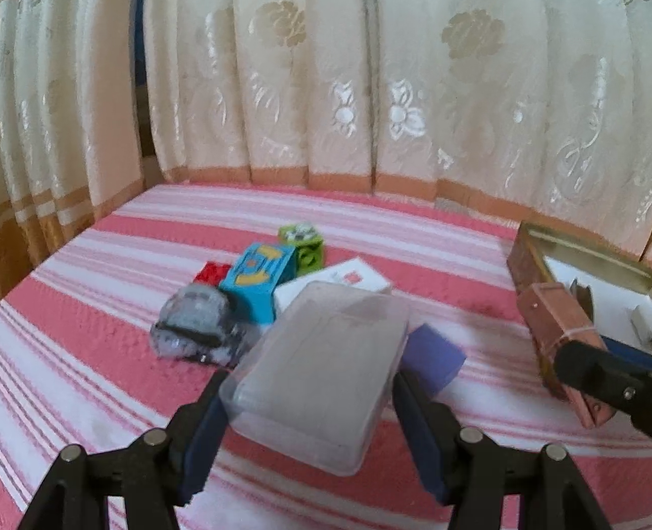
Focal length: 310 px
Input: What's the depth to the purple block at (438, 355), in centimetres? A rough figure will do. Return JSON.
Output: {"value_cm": 18}
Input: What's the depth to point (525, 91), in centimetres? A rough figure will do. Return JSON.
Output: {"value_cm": 29}
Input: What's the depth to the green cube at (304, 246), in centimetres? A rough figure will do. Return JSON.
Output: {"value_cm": 27}
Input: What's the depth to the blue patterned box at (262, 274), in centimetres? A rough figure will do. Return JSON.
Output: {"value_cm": 22}
